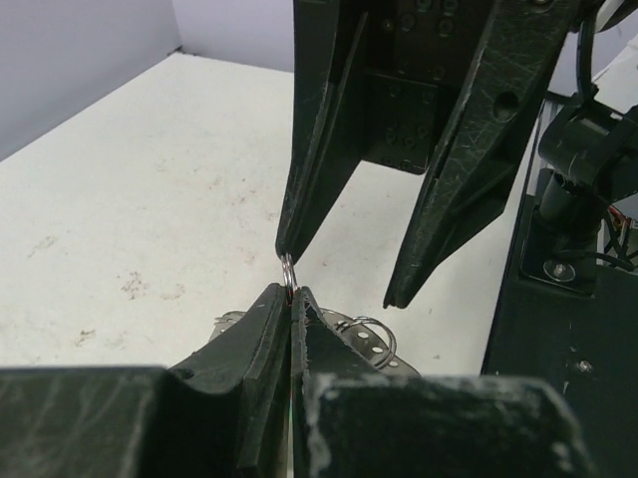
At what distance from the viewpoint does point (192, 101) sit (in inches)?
28.92

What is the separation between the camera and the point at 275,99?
731mm

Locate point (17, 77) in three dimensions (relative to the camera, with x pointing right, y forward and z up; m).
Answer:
(-0.466, 0.649, 0.251)

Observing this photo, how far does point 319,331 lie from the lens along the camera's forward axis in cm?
9.8

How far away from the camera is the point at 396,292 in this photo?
160 mm

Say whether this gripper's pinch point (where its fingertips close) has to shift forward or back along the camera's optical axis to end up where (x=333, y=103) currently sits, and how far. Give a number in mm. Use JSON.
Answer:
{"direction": "forward", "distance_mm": 23}

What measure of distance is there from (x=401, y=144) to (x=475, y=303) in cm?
27.3

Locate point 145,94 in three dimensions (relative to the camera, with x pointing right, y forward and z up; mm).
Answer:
(-310, 759, 258)

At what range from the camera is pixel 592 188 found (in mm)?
409

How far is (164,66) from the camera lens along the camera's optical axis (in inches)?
32.92

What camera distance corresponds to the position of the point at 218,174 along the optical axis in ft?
1.924

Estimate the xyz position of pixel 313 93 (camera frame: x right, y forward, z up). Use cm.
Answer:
(-0.2, 17.2, 5.8)

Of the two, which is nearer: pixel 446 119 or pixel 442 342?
pixel 446 119

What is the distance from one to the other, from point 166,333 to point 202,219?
6.35 inches

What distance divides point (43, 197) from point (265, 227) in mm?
311

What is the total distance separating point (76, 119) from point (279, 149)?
0.363 metres

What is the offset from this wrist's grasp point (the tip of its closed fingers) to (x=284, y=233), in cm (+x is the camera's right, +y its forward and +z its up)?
(-0.4, 2.5, 2.1)

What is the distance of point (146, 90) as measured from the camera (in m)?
0.771

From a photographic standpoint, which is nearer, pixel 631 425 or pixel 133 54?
pixel 631 425

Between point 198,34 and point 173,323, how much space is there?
717 millimetres

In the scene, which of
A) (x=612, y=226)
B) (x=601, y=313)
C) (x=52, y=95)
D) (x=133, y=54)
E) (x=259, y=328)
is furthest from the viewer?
(x=133, y=54)

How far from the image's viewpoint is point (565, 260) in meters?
0.455

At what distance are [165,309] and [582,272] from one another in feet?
1.396

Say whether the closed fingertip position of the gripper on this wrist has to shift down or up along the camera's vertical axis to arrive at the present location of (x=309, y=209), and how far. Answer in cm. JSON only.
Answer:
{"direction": "up", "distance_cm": 3.1}

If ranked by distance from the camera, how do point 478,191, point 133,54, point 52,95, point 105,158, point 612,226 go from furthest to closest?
point 133,54
point 52,95
point 105,158
point 612,226
point 478,191

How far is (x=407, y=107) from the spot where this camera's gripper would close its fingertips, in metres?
0.101

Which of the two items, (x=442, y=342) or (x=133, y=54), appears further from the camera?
(x=133, y=54)
